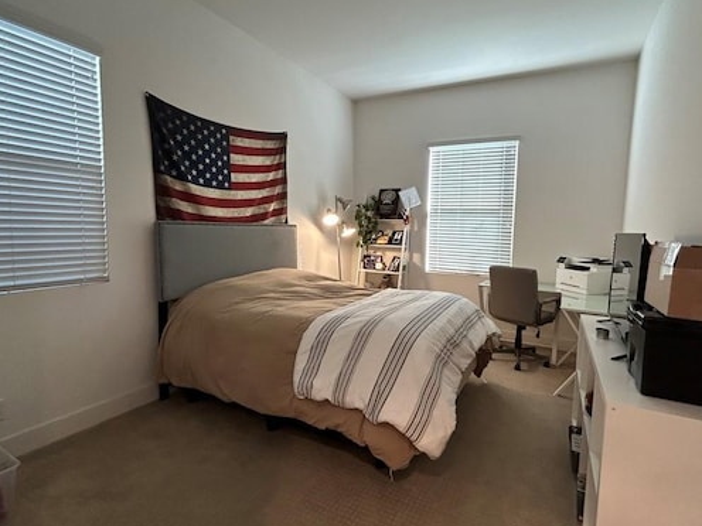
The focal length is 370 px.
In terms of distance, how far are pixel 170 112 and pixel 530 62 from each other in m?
3.20

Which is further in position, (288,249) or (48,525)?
(288,249)

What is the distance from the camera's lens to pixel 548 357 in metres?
3.60

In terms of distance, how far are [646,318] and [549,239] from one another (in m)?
2.98

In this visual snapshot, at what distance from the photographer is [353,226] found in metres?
4.75

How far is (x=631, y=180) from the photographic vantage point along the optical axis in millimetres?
3130

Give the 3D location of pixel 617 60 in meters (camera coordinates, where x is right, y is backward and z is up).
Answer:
(2.50, -3.33, 1.90)

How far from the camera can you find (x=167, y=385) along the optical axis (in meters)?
2.77

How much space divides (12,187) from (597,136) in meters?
4.50

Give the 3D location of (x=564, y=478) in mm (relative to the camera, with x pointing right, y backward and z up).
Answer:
(1089, -1833, -1098)

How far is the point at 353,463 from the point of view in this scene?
1989mm

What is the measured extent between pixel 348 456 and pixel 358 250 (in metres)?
3.05

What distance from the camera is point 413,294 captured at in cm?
283

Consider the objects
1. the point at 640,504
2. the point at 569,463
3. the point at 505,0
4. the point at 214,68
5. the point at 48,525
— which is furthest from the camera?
the point at 214,68

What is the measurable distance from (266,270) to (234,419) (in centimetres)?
127

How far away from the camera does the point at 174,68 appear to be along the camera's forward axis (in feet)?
9.02

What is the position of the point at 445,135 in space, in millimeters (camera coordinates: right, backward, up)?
(1101, -4250, 1479)

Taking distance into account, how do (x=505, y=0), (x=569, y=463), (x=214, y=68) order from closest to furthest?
(x=569, y=463) → (x=505, y=0) → (x=214, y=68)

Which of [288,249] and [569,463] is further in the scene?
[288,249]

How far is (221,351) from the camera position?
2.31 meters

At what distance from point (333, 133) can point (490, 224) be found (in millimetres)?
2122

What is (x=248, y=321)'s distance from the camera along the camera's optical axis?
7.51 feet

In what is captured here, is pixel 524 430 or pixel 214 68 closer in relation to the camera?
pixel 524 430
